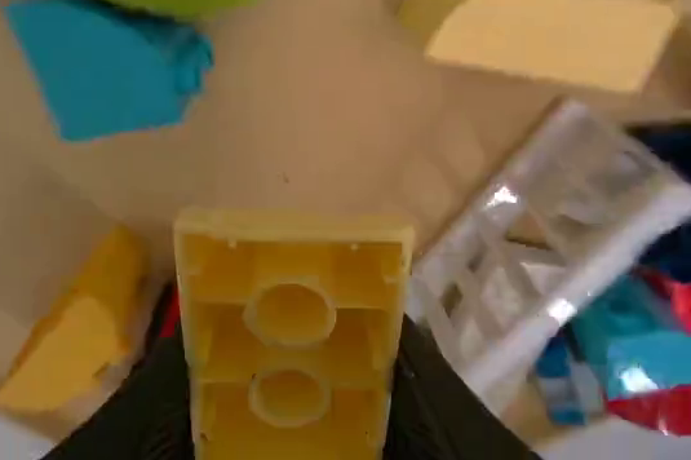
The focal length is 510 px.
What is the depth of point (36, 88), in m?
0.133
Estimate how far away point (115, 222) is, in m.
0.156
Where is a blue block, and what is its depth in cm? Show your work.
Location: (115, 73)
Opposite edges: (33, 71), (207, 39)
Size in pixels = √((207 - 33)² + (71 - 39)²) = 177 px
Real size ≈ 3.6 cm
Distance = focal length × real size / size in pixels = 510 × 3.6 / 177 = 10.4 cm
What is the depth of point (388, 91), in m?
0.133
